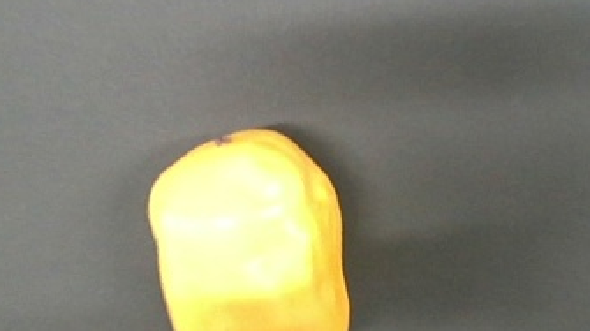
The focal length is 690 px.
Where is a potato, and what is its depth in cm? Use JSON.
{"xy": [250, 259], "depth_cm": 21.3}
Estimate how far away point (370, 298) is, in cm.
26.4
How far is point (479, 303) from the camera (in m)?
0.266
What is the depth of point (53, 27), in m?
0.222
